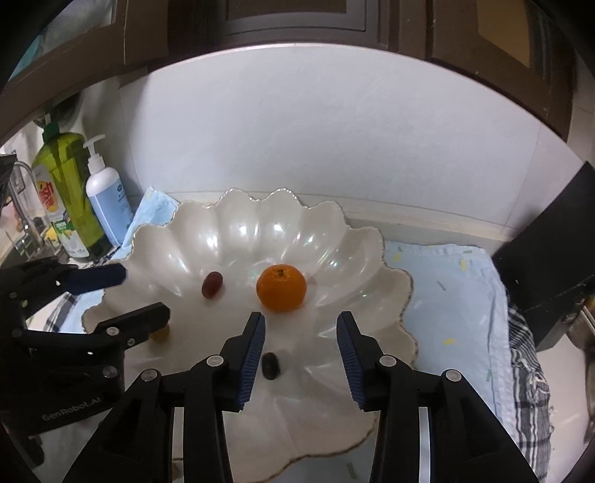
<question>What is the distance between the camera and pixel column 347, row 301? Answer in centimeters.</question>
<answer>20.5 centimeters</answer>
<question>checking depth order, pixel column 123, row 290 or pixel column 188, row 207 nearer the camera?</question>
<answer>pixel column 123, row 290</answer>
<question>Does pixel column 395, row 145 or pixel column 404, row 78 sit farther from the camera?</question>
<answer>pixel column 395, row 145</answer>
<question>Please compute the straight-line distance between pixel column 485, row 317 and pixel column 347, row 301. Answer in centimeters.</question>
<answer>17.7 centimeters</answer>
